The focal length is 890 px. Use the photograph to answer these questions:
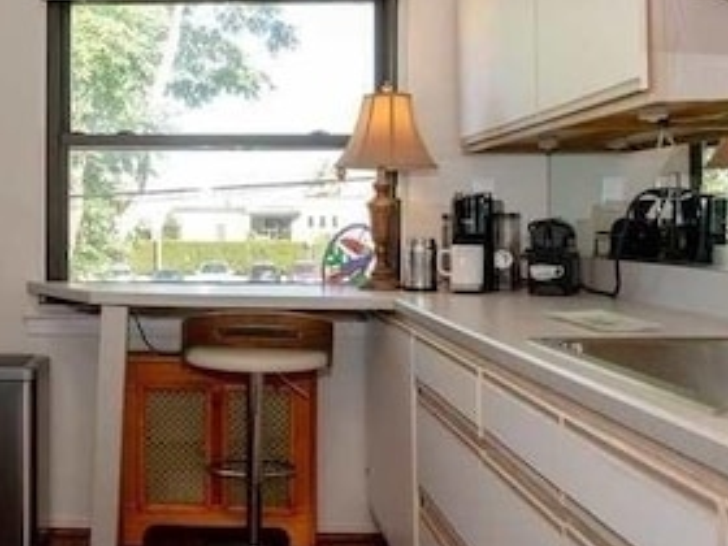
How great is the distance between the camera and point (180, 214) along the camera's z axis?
10.6ft

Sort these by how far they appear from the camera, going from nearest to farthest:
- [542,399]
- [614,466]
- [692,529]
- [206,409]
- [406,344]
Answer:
[692,529] < [614,466] < [542,399] < [406,344] < [206,409]

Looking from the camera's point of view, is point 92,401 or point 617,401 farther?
point 92,401

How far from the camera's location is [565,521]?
4.68ft

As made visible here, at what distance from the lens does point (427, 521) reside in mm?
2314

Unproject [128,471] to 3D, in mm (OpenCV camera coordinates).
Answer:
(-806, 684, 2973)

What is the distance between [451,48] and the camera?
3253mm

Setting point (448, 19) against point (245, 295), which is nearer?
point (245, 295)

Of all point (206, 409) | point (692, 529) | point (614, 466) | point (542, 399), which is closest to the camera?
point (692, 529)

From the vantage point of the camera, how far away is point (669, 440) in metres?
1.10

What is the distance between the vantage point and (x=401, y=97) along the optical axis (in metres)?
3.01

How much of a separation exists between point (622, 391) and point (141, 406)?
2070 millimetres

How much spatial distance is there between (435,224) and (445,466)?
1282 mm

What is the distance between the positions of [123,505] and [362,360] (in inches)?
38.4

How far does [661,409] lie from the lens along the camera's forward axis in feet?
3.73

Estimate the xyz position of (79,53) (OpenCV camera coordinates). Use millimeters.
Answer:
(-1051, -816, 3151)

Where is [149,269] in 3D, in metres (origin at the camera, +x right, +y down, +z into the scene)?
(-0.80, -0.01, 3.23)

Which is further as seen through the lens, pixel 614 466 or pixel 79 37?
pixel 79 37

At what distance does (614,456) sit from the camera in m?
1.25

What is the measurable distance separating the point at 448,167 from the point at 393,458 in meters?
1.10

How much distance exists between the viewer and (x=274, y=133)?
325 centimetres

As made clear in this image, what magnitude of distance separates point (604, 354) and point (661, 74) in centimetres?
53

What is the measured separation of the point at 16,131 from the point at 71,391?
0.97 metres
